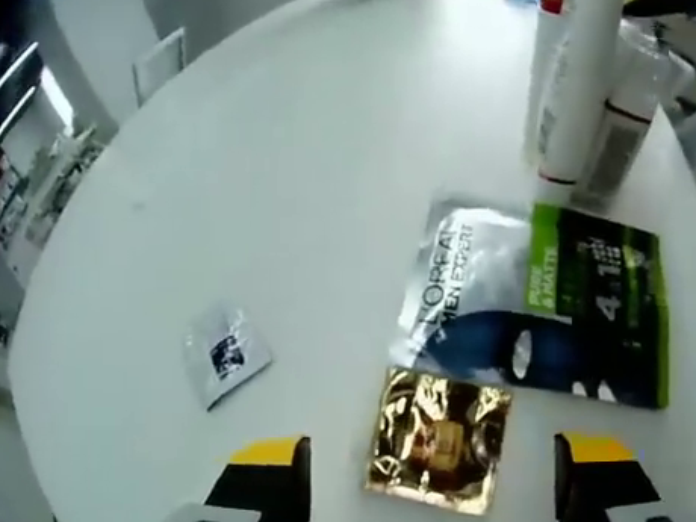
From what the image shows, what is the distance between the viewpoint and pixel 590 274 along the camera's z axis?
141 millimetres

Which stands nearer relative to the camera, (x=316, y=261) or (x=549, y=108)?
(x=549, y=108)

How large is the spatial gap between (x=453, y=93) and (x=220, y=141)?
26.1 centimetres

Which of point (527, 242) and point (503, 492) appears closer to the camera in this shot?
point (503, 492)

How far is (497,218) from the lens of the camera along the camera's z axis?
177 mm

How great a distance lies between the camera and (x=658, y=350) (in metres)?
0.106

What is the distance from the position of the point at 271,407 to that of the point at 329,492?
0.056 meters

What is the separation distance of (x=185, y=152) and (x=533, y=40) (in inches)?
19.58

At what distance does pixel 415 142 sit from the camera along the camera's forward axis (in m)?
0.236

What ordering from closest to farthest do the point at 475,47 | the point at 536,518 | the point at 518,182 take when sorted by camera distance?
1. the point at 536,518
2. the point at 518,182
3. the point at 475,47

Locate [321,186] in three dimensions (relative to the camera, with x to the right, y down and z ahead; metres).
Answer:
(-0.021, -0.056, 0.237)

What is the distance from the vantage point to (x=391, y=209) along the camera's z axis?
20.5 cm

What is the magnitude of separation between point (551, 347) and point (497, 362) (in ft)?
0.097

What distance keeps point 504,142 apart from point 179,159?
37.3cm

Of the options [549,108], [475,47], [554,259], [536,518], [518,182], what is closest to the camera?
[536,518]

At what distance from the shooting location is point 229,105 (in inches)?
16.02

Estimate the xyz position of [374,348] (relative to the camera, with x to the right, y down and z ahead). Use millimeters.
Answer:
(13, 45, 161)

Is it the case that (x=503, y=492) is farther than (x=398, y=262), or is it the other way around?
(x=398, y=262)

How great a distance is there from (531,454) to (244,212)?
9.98 inches

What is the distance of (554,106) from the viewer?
0.117m

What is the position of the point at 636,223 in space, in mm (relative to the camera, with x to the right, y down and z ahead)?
(186, -33, 148)

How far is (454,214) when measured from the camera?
0.188 meters

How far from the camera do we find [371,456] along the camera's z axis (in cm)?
13.3
